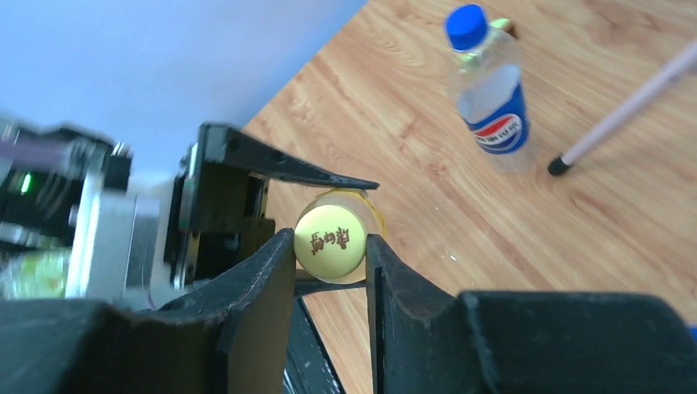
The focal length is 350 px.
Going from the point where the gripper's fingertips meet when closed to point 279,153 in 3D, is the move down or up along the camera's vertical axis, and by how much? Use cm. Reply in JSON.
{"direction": "up", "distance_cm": 4.4}

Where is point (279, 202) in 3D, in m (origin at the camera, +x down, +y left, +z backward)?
(0.013, 0.117, -0.630)

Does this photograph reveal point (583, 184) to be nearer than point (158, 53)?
Yes

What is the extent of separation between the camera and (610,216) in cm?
36.5

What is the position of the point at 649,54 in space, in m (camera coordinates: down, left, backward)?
(-0.162, -0.351, -0.403)

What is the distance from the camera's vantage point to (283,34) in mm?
712

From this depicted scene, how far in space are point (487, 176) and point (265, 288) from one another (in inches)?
16.32

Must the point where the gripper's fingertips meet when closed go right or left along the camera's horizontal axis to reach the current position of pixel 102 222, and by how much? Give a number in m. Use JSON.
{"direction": "left", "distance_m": 0.084}

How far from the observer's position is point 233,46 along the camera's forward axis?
26.88 inches

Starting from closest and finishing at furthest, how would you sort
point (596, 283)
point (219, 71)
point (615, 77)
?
point (596, 283) → point (615, 77) → point (219, 71)

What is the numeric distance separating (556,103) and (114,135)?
76.9 cm

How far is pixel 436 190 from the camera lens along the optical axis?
479 mm

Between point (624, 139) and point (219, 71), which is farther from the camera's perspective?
point (219, 71)

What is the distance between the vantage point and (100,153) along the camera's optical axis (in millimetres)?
139

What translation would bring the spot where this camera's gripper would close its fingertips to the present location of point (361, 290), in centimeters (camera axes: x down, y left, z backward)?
(11.2, -2.8, -33.4)

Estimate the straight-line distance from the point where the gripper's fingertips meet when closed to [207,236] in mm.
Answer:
97

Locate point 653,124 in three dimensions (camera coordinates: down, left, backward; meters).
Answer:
(-0.076, -0.332, -0.375)

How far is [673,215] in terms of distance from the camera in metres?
0.34

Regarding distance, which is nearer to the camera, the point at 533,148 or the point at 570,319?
the point at 570,319

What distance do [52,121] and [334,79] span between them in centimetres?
51.7

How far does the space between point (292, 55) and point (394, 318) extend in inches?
30.12

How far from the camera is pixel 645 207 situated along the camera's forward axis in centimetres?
35.2

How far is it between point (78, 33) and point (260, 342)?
27.05 inches

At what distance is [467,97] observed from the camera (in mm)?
317

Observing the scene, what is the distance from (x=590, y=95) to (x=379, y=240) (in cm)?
42.9

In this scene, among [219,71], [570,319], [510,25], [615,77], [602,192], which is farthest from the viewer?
[219,71]

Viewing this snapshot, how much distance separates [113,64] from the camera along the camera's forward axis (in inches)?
24.01
